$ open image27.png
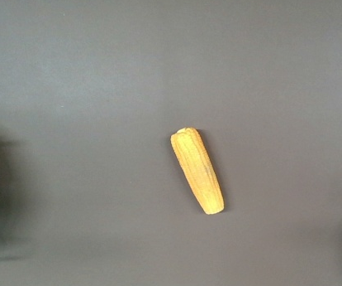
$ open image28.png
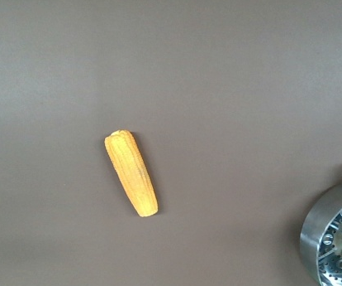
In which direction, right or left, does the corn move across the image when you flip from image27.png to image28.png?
Left
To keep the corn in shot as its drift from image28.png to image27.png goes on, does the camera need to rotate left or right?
Right
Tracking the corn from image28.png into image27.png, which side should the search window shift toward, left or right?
Right
